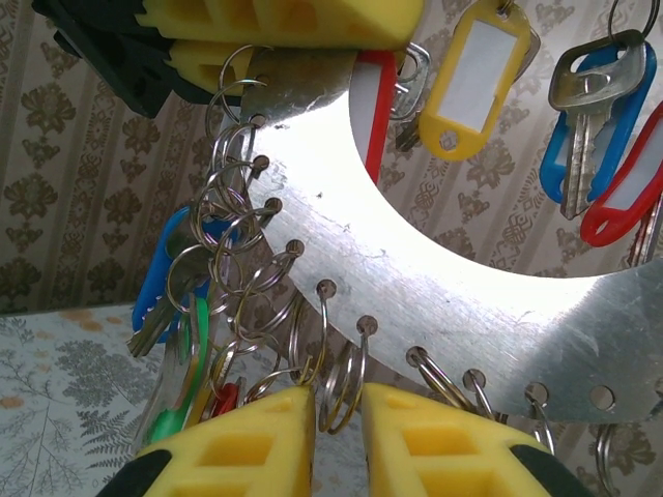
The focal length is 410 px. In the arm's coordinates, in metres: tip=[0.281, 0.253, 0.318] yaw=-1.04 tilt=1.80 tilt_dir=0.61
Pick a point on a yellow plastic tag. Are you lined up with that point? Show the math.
Yellow plastic tag: pixel (477, 72)
Where the gripper would land if lowered vertically: (339, 402)
Error right in the picture ≈ 0.013 m
Error up in the picture ≈ 0.038 m
Picture right, in the arm's axes = (cos(yaw), sin(yaw)) = (cos(-1.04), sin(-1.04)) = (0.506, -0.862)
Picture up, in the arm's axes = (-sin(yaw), cos(yaw)) = (0.862, 0.506)
Move = error right · picture right + error up · picture up = 0.013 · (0.506, -0.862) + 0.038 · (0.862, 0.506) = (0.039, 0.008) m
Target = tip + move = (0.281, 0.253) + (0.039, 0.008) = (0.320, 0.261) m
Length of the move = √(0.039² + 0.008²) = 0.040 m
Lined up (within 0.02 m)? 0.040 ≥ 0.02, so no
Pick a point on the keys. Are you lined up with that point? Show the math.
Keys: pixel (585, 114)
Where the gripper would land if lowered vertically: (339, 402)
Error right in the picture ≈ 0.044 m
Error up in the picture ≈ 0.032 m
Picture right, in the arm's axes = (cos(yaw), sin(yaw)) = (cos(-1.04), sin(-1.04)) = (0.506, -0.862)
Picture up, in the arm's axes = (-sin(yaw), cos(yaw)) = (0.862, 0.506)
Move = error right · picture right + error up · picture up = 0.044 · (0.506, -0.862) + 0.032 · (0.862, 0.506) = (0.050, -0.022) m
Target = tip + move = (0.281, 0.253) + (0.050, -0.022) = (0.331, 0.231) m
Length of the move = √(0.050² + (-0.022)²) = 0.055 m
Lined up (within 0.02 m)? 0.055 ≥ 0.02, so no
